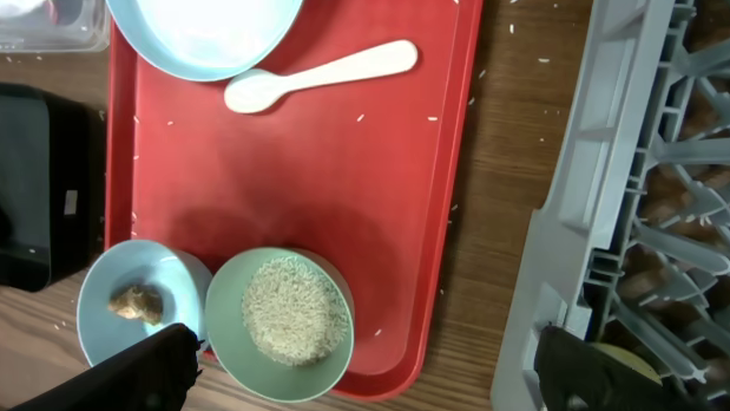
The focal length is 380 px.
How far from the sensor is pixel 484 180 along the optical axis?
0.278 meters

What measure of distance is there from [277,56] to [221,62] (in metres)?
0.049

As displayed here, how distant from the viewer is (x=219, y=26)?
0.308 m

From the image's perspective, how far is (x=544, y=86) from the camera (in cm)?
26.2

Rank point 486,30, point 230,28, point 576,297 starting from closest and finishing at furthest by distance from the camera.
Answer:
point 576,297 < point 486,30 < point 230,28

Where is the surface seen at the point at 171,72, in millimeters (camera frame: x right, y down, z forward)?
(-157, -108, 308)

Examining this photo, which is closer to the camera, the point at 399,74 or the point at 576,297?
the point at 576,297

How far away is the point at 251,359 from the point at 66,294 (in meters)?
0.236

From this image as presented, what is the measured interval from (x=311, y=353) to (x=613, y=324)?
0.221m

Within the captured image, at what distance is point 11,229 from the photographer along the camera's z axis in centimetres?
39.5

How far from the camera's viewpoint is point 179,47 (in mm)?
318

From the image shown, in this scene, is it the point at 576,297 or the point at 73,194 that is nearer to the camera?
the point at 576,297

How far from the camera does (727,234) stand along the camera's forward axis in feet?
0.770

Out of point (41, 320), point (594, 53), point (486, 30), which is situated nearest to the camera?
point (594, 53)

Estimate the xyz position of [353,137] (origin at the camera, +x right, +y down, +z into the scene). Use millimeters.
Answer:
(-9, -52, 296)

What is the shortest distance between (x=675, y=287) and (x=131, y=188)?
0.430m

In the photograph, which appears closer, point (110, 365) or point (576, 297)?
point (110, 365)

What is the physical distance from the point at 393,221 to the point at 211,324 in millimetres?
161

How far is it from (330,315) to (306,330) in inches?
0.92

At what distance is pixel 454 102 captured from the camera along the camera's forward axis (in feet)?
0.895

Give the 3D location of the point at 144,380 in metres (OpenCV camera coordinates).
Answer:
(-0.043, 0.034, 0.074)

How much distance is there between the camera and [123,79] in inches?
13.03

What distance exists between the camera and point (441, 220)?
0.274 m
